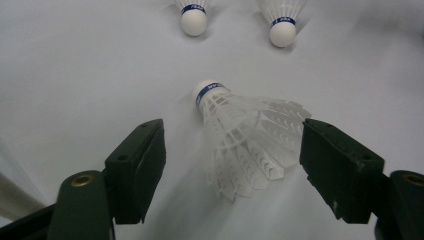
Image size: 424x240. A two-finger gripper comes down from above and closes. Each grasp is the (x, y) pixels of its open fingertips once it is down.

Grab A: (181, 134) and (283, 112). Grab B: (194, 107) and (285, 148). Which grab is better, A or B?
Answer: A

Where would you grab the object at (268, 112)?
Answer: [[183, 119], [299, 137]]

